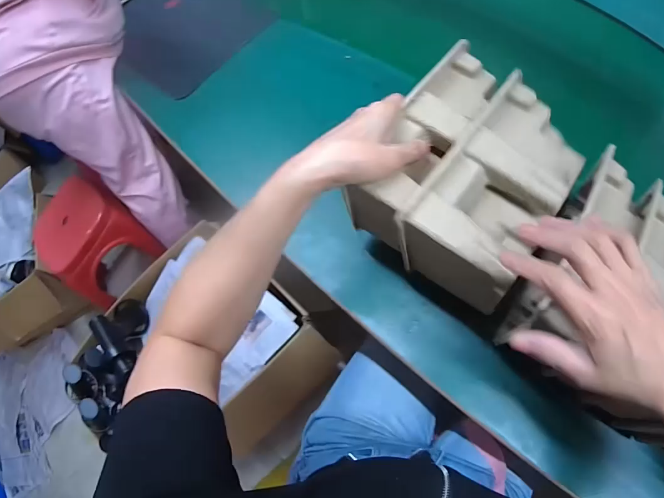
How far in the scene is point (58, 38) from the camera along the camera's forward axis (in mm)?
551

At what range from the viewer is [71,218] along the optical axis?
3.190ft

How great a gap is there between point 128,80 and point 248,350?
70.9 centimetres

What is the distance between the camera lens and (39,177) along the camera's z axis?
1.785 metres

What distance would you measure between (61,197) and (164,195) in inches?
16.76

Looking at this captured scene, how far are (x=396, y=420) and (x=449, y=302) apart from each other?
217 mm

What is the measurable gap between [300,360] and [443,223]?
2.027 feet

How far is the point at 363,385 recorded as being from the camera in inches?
22.87

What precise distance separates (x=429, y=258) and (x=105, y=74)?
2.617 feet

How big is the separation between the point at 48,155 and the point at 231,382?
6.441ft

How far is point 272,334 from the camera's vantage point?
880 millimetres

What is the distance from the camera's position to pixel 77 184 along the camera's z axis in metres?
1.041

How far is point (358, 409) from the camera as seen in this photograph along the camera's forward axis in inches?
21.54

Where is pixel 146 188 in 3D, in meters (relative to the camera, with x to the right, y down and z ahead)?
(-0.497, -0.156, 0.933)

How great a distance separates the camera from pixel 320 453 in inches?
20.19

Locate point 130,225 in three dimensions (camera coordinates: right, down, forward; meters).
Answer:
(-0.587, -0.060, 1.008)

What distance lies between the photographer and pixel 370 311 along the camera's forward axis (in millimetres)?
453

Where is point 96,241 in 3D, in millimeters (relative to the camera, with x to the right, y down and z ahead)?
(-674, -12, 951)
